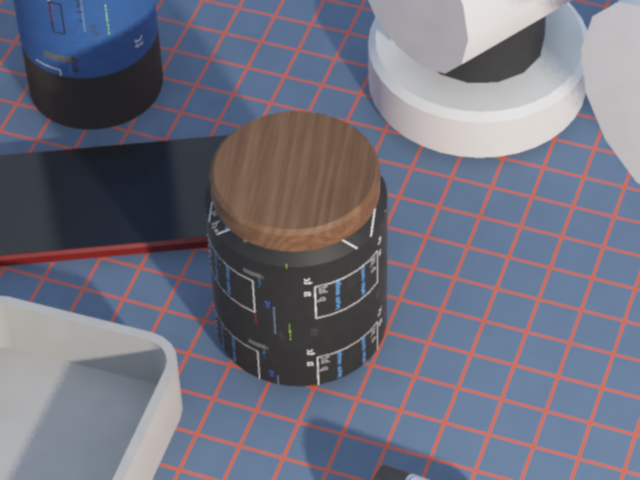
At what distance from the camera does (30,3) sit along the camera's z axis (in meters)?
1.119

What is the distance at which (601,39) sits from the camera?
2.670ft

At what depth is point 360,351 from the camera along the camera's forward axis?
1.048 metres

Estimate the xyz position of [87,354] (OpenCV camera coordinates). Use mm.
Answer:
(-115, 57, 1057)

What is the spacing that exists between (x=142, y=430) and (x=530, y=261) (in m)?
0.237

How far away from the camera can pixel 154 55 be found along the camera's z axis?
117.2 centimetres

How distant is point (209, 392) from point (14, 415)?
9.6cm

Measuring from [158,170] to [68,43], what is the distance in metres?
0.083

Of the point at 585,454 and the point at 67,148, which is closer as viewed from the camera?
the point at 585,454

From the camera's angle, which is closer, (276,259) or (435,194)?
(276,259)

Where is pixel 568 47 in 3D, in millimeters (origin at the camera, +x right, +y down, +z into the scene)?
(136, -105, 1163)

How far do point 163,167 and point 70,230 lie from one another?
0.065 metres

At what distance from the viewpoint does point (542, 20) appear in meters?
1.138

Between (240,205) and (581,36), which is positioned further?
(581,36)

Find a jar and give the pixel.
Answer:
[298, 247]

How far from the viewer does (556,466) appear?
1.022m

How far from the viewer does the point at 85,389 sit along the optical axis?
105.6cm

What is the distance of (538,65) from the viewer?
1.154m
